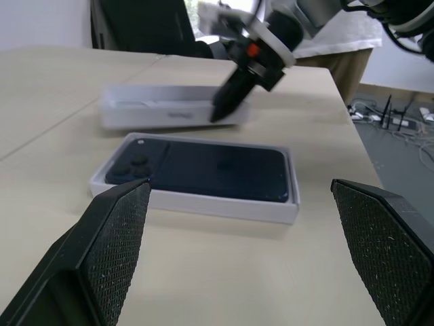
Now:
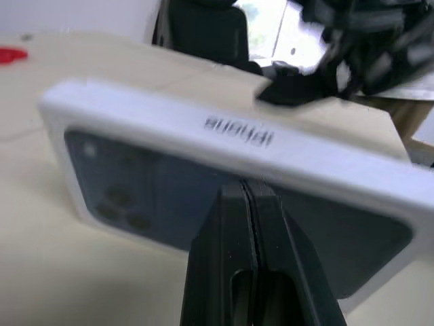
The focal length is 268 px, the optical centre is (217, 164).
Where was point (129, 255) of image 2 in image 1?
hidden
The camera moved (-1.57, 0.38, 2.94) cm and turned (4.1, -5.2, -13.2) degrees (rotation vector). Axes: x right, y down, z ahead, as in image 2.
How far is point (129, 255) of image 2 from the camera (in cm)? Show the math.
Match in image 1: hidden, so can't triangulate
Depth by eye ≈ 16.6 cm
